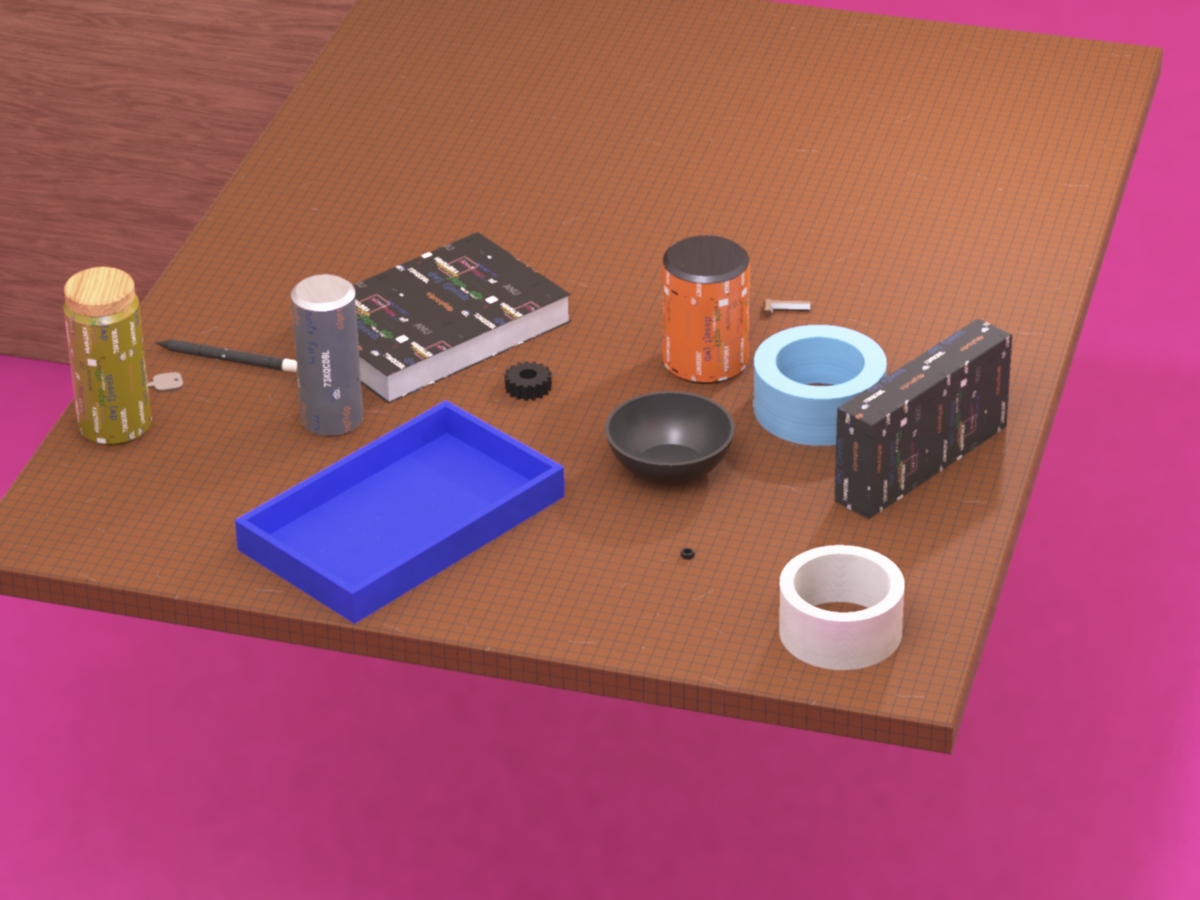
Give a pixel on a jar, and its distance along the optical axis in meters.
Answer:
[107, 356], 2.892 meters

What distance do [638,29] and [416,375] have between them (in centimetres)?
67.2

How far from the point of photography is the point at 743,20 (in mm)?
3548

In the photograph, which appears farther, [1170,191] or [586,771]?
[1170,191]

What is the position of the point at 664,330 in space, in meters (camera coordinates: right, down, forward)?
(0.056, -0.103, 3.009)

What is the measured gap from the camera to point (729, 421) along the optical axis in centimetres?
289.6

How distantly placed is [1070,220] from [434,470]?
0.692m

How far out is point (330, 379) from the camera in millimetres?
2918

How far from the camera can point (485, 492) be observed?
2.883 metres

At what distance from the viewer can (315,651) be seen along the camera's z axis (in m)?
3.740

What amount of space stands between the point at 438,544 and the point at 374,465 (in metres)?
0.146

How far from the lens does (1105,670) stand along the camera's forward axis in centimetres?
369.4

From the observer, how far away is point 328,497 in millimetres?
2875

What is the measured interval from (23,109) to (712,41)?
91.1cm

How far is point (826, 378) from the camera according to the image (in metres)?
3.008

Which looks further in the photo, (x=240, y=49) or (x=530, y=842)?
(x=240, y=49)

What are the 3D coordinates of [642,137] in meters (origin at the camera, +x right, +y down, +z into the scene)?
(0.041, -0.301, 3.359)
